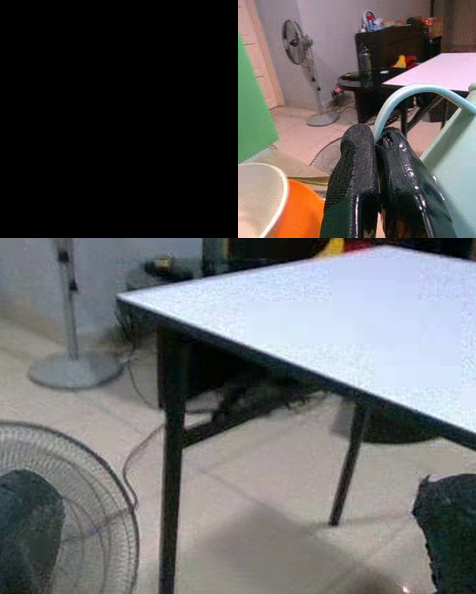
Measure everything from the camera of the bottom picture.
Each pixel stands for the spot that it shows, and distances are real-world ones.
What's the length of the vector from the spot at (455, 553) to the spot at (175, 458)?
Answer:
Roughly 704 mm.
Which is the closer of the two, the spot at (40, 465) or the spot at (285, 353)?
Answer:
The spot at (285, 353).
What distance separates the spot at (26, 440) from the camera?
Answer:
Roughly 741 mm.
